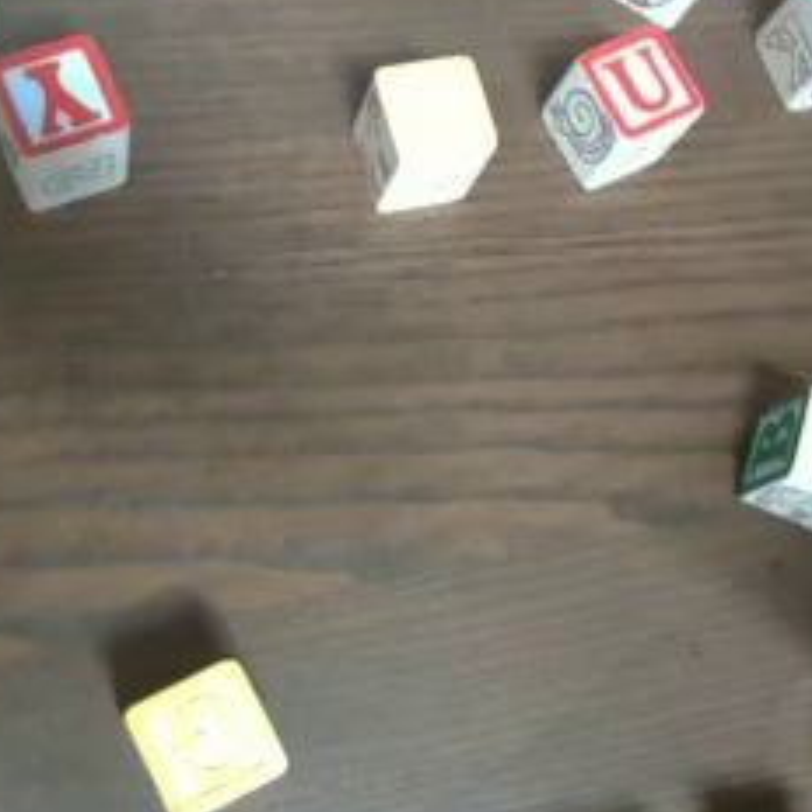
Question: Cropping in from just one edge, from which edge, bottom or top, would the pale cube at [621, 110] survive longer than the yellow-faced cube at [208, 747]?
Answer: Bottom

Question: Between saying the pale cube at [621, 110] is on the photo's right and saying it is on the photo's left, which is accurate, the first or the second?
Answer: The first

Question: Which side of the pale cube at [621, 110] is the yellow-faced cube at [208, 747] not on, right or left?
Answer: Right

